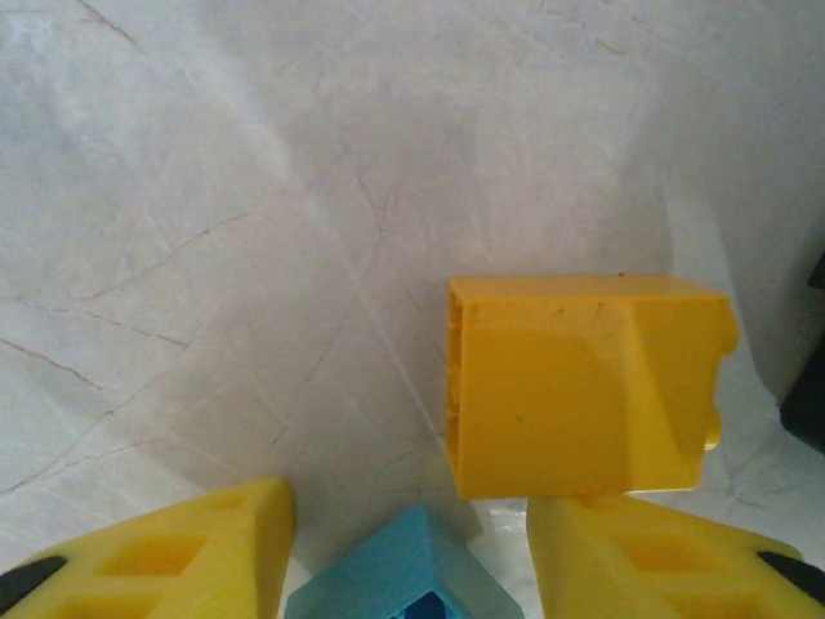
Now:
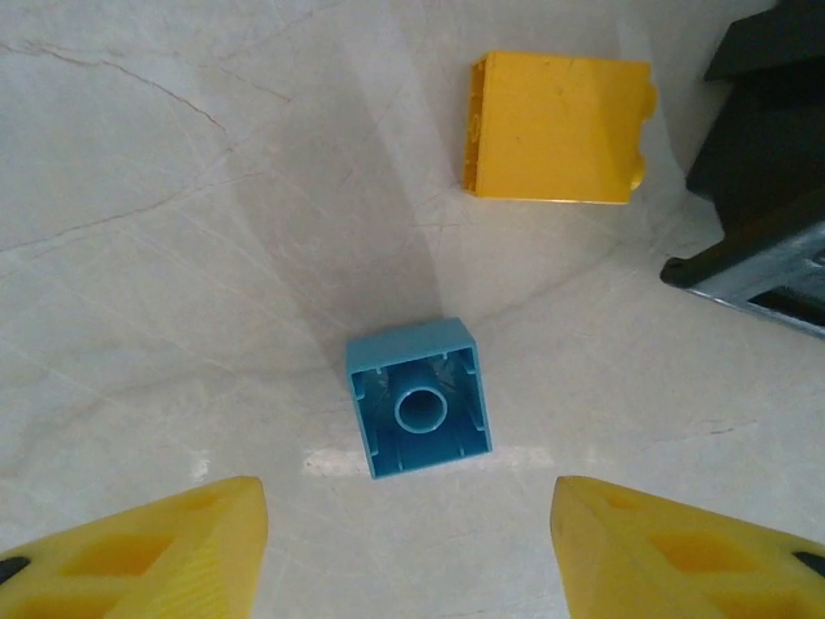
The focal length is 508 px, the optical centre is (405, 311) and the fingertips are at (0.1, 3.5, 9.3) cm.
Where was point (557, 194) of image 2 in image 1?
[586, 486]
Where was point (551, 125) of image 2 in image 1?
[571, 394]
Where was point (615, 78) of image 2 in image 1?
[672, 318]
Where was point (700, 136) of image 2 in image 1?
[801, 349]
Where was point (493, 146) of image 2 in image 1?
[479, 429]
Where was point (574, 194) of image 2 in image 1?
[612, 484]
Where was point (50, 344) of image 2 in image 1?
out of view
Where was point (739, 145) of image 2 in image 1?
out of view
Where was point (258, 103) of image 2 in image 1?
[143, 352]
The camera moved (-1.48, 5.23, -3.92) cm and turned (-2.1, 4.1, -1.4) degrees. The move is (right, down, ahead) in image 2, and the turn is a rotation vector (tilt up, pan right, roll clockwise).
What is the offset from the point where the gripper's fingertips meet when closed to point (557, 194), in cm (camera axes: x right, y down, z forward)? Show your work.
In image 1: (586, 486)
Lens distortion: small
Without the rotation = (586, 486) rotated by (2.1, -4.1, 1.4) degrees = (540, 466)
Shift in y = 466 - 194 = 272 px
Pixels from centre = 466 - 311 = 155 px
Depth = (focal length · move down - pixels from centre · move ahead) / shift = (508 · 5.23 - 155 · (-3.92)) / 272 = (2656.84 - (-607.6)) / 272 = 3264.44 / 272 = 12.0 cm
Right of the camera = (x - centre x) · depth / focal length = (557 - 405) · 12.0 / 508 = 3.6 cm
Down from the camera = (y - centre y) · depth / focal length = (194 - 311) · 12.0 / 508 = -2.8 cm
Offset = (right, down, depth) - fingertips = (3.6, -2.8, 12.0) - (0.1, 3.5, 9.3) = (3.5, -6.3, 2.7) cm
Between the fingers? no
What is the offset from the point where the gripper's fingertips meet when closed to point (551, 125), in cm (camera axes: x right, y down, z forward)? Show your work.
In image 1: (571, 394)
Lens distortion: small
Without the rotation = (571, 394) rotated by (2.1, -4.1, 1.4) degrees = (529, 377)
Shift in y = 377 - 125 = 252 px
Pixels from centre = 377 - 311 = 66 px
Depth = (focal length · move down - pixels from centre · move ahead) / shift = (508 · 5.23 - 66 · (-3.92)) / 252 = (2656.84 - (-258.72)) / 252 = 2915.56 / 252 = 11.6 cm
Right of the camera = (x - centre x) · depth / focal length = (551 - 405) · 11.6 / 508 = 3.3 cm
Down from the camera = (y - centre y) · depth / focal length = (125 - 311) · 11.6 / 508 = -4.2 cm
Offset = (right, down, depth) - fingertips = (3.3, -4.2, 11.6) - (0.1, 3.5, 9.3) = (3.2, -7.7, 2.3) cm
Between the fingers? no
